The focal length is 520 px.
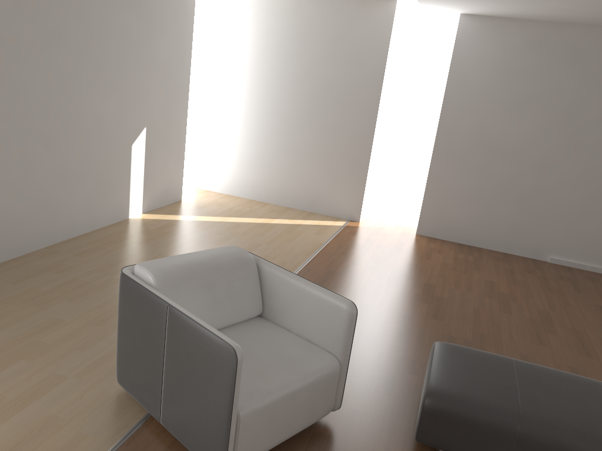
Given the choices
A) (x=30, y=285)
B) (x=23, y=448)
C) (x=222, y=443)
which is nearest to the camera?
(x=222, y=443)

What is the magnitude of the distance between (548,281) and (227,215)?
3484 millimetres

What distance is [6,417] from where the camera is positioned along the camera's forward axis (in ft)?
7.79

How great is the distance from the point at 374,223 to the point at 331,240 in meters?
1.10

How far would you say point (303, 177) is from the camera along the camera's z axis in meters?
6.59

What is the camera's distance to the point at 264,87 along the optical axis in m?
6.48

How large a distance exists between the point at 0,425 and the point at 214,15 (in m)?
5.43

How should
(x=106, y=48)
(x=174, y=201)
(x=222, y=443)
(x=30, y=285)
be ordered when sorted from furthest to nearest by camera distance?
1. (x=174, y=201)
2. (x=106, y=48)
3. (x=30, y=285)
4. (x=222, y=443)

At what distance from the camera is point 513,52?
5539mm

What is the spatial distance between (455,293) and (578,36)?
3016mm

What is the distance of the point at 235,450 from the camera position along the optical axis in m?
2.11

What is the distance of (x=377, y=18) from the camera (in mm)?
5884

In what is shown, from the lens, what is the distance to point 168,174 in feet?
19.6

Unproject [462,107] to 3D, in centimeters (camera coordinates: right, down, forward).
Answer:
(181, -132, 582)

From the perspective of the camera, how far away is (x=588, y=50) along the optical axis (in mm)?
5328

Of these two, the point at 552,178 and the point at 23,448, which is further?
the point at 552,178

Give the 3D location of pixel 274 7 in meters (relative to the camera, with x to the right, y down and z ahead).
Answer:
(-0.31, -2.60, 6.22)

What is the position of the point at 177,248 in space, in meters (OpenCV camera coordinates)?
(-1.13, 0.21, 4.75)

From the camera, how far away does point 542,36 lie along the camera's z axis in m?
5.42

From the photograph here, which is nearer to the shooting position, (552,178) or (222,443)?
(222,443)

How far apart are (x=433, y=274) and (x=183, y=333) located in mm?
3335

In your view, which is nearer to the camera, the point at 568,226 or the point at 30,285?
the point at 30,285

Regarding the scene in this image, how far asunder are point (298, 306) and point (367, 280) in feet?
6.61
